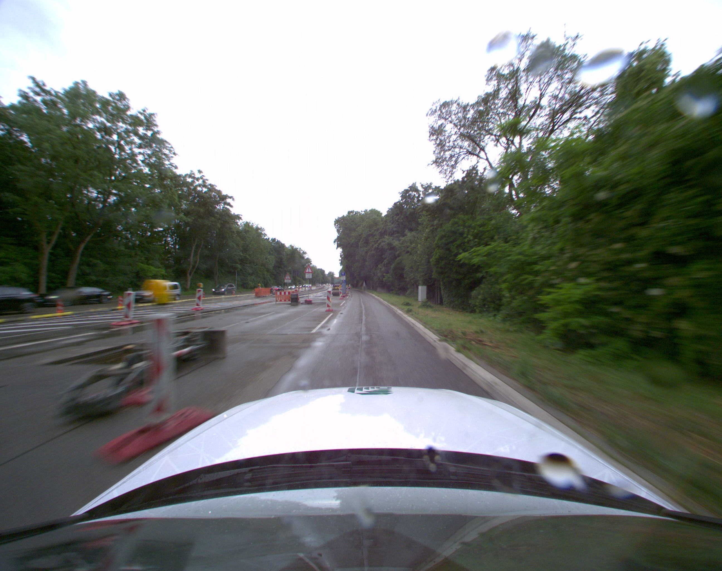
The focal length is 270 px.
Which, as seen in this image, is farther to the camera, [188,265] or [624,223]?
[188,265]

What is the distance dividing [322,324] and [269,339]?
3.11 meters

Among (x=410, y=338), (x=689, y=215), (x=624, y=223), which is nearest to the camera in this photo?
(x=689, y=215)

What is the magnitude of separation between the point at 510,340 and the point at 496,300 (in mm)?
6757

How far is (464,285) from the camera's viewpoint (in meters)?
14.7

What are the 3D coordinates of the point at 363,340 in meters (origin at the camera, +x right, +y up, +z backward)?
(-0.07, -1.53, -7.45)

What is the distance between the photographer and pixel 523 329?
7716 millimetres

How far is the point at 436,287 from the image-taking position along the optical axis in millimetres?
21274

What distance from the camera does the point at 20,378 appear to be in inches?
175

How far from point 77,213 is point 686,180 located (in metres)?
41.8

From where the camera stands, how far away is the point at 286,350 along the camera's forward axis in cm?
650

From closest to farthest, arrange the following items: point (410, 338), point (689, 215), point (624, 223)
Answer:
point (689, 215)
point (624, 223)
point (410, 338)

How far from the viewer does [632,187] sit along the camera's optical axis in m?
5.19

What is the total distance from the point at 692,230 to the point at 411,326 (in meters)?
7.10

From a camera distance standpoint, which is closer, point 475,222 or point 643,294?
point 643,294

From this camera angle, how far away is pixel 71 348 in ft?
21.2

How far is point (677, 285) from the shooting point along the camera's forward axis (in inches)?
163

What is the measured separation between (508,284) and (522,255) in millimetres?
1136

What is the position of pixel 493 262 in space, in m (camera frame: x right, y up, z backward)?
(3.58, 0.58, -7.58)

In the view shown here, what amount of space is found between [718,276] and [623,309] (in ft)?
3.78

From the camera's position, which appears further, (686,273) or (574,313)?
(574,313)

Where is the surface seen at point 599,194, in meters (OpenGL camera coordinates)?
(4.89, 1.84, -5.64)

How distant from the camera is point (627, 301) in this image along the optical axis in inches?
184
